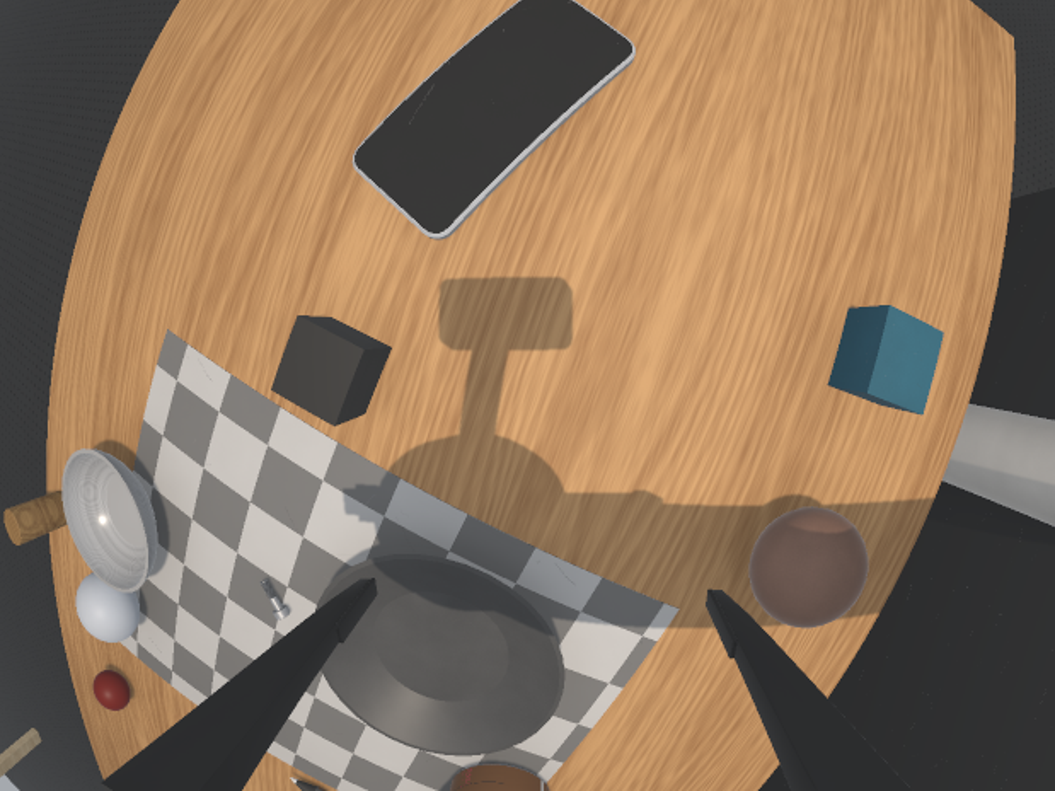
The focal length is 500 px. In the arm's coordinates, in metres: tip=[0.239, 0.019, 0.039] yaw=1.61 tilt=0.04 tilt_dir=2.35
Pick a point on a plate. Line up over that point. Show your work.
Plate: at (445, 657)
Spot straight below the gripper: (547, 486)
Offset right in the picture ≈ -0.062 m
Offset up in the picture ≈ -0.113 m
Picture right, in the arm's axes = (cos(yaw), sin(yaw)) = (cos(1.61), sin(1.61)) = (-0.039, 0.999)
Picture up, in the arm's axes = (-sin(yaw), cos(yaw)) = (-0.999, -0.039)
Move = offset right * picture right + offset up * picture up = -0.062 * (-0.039, 0.999) + (-0.113) * (-0.999, -0.039) = (0.115, -0.058) m
Target = tip + move = (0.239, 0.019) + (0.115, -0.058) = (0.354, -0.039) m
Distance to move = sqrt(0.115^2 + (-0.058)^2) = 0.129 m
Lined up already (within 0.02 m)? 0.129 >= 0.02, so no
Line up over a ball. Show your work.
Ball: at (808, 566)
Spot straight below the gripper: (547, 486)
Offset right in the picture ≈ 0.125 m
Offset up in the picture ≈ -0.026 m
Picture right, in the arm's axes = (cos(yaw), sin(yaw)) = (cos(1.61), sin(1.61)) = (-0.039, 0.999)
Picture up, in the arm's axes = (-sin(yaw), cos(yaw)) = (-0.999, -0.039)
Move = offset right * picture right + offset up * picture up = 0.125 * (-0.039, 0.999) + (-0.026) * (-0.999, -0.039) = (0.021, 0.126) m
Target = tip + move = (0.239, 0.019) + (0.021, 0.126) = (0.260, 0.145) m
Distance to move = sqrt(0.021^2 + 0.126^2) = 0.128 m
Lined up already (within 0.02 m)? 0.128 >= 0.02, so no
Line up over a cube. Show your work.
Cube: at (329, 369)
Spot straight below the gripper: (547, 486)
Offset right in the picture ≈ -0.102 m
Offset up in the picture ≈ 0.064 m
Picture right, in the arm's axes = (cos(yaw), sin(yaw)) = (cos(1.61), sin(1.61)) = (-0.039, 0.999)
Picture up, in the arm's axes = (-sin(yaw), cos(yaw)) = (-0.999, -0.039)
Move = offset right * picture right + offset up * picture up = -0.102 * (-0.039, 0.999) + 0.064 * (-0.999, -0.039) = (-0.060, -0.104) m
Target = tip + move = (0.239, 0.019) + (-0.060, -0.104) = (0.179, -0.085) m
Distance to move = sqrt((-0.060)^2 + (-0.104)^2) = 0.120 m
Lined up already (within 0.02 m)? 0.120 >= 0.02, so no
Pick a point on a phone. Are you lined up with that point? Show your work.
Phone: at (490, 108)
Spot straight below the gripper: (547, 486)
Offset right in the picture ≈ -0.033 m
Offset up in the picture ≈ 0.202 m
Picture right, in the arm's axes = (cos(yaw), sin(yaw)) = (cos(1.61), sin(1.61)) = (-0.039, 0.999)
Picture up, in the arm's axes = (-sin(yaw), cos(yaw)) = (-0.999, -0.039)
Move = offset right * picture right + offset up * picture up = -0.033 * (-0.039, 0.999) + 0.202 * (-0.999, -0.039) = (-0.201, -0.041) m
Target = tip + move = (0.239, 0.019) + (-0.201, -0.041) = (0.038, -0.022) m
Distance to move = sqrt((-0.201)^2 + (-0.041)^2) = 0.205 m
Lined up (within 0.02 m)? 0.205 >= 0.02, so no
